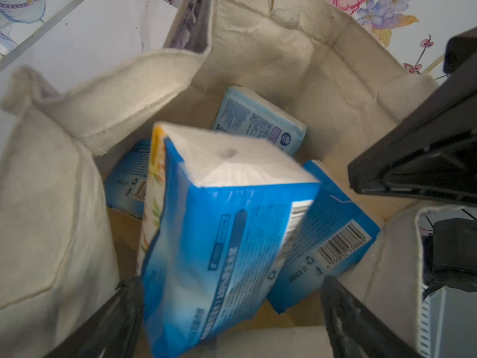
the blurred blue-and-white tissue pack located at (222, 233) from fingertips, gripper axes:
0.5 centimetres left, then 2.2 centimetres up, then 1.0 centimetres forward.
